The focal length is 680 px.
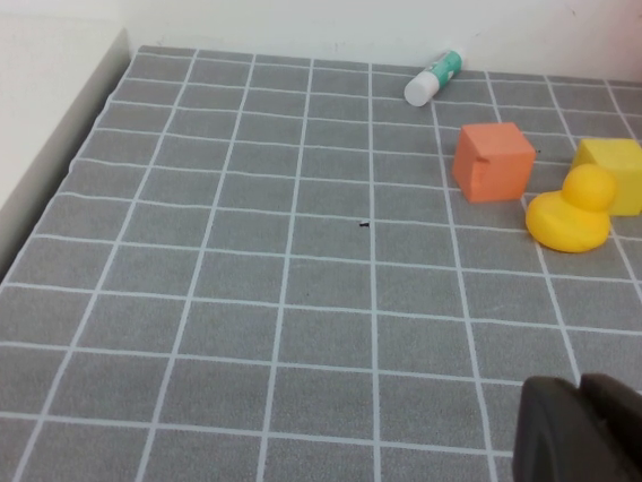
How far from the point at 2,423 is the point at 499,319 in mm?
248

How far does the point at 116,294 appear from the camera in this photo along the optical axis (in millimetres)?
367

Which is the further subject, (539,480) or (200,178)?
(200,178)

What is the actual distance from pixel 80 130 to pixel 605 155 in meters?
0.36

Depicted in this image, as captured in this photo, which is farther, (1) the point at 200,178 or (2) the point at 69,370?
(1) the point at 200,178

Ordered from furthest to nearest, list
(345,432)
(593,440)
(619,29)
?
1. (619,29)
2. (345,432)
3. (593,440)

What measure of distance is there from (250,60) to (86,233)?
0.25 metres

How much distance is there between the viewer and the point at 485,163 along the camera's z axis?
42.9cm

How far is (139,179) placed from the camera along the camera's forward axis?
0.45m

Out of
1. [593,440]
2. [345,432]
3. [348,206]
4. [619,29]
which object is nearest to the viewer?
[593,440]

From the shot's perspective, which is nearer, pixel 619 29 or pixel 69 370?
pixel 69 370

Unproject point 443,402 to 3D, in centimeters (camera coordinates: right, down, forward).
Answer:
(5.8, 7.6, 32.3)

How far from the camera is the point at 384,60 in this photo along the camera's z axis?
0.60 m

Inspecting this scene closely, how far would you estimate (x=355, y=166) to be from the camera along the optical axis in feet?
1.56

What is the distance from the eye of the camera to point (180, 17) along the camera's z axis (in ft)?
1.93

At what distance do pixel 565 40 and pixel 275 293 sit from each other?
0.36m

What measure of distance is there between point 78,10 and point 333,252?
1.167 ft

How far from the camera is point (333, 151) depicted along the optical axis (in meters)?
0.49

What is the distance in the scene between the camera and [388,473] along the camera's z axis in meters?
0.29

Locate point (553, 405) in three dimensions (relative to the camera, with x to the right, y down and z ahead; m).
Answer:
(0.033, 0.023, 0.098)

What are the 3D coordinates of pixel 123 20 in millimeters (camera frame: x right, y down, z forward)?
(-171, -191, 596)

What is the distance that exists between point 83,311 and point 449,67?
14.14 inches

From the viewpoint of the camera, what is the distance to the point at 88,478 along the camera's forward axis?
28.4cm
